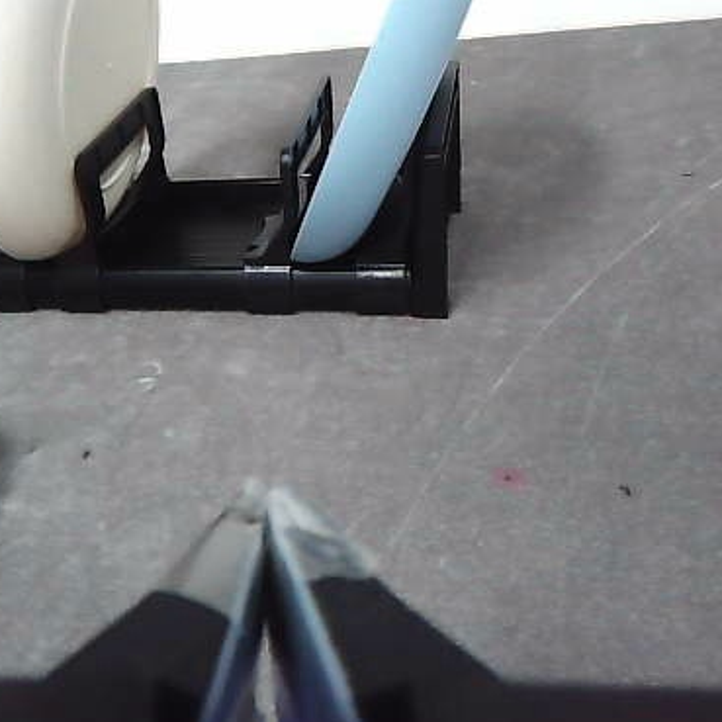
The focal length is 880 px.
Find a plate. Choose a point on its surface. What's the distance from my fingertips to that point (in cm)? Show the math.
Where the fingertips would meet: pixel (267, 509), depth ≈ 13.4 cm
Plate: pixel (415, 44), depth ≈ 31.1 cm
Forward = object depth − fingertip depth = 31.1 − 13.4 = 17.7 cm
Right of the fingertips ≈ 5.2 cm
Down from the fingertips ≈ -13.0 cm
Distance = √(forward² + right² + down²) = √(17.7² + 5.2² + (-13.0)²) = 22.6 cm
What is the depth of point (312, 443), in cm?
33.2
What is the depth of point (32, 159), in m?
0.38
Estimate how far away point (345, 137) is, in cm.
33.4
